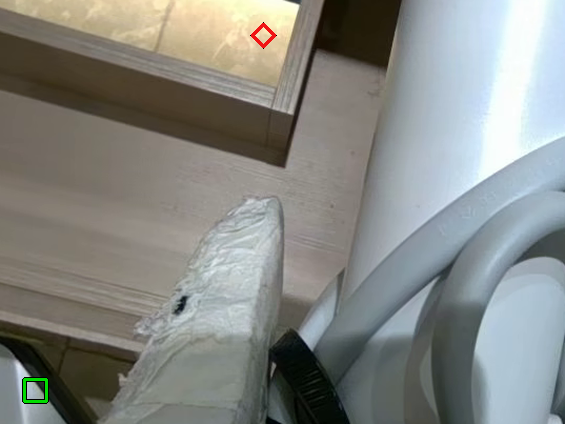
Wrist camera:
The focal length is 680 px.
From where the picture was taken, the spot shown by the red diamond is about 24.9 inches away.
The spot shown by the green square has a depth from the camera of 23.6 inches.
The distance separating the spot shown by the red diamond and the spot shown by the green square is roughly 14.5 inches.
